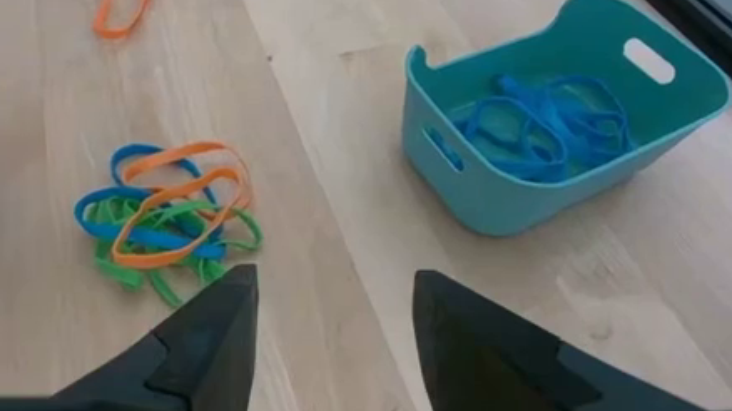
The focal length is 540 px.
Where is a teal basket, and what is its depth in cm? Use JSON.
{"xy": [500, 202], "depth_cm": 24.6}
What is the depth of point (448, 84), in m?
0.31
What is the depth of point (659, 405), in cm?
5.9
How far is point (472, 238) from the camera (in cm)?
28.1
